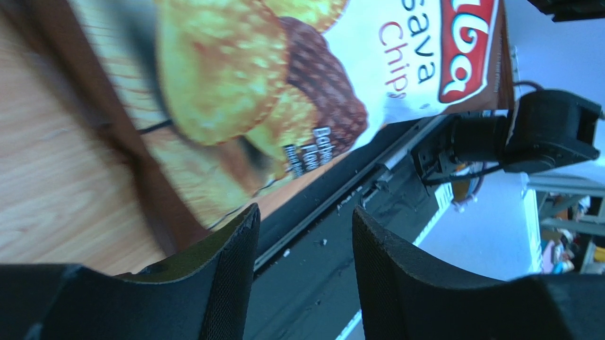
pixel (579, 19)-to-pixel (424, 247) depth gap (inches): 8.3
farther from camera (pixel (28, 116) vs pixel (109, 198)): pixel (109, 198)
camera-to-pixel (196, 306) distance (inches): 2.5
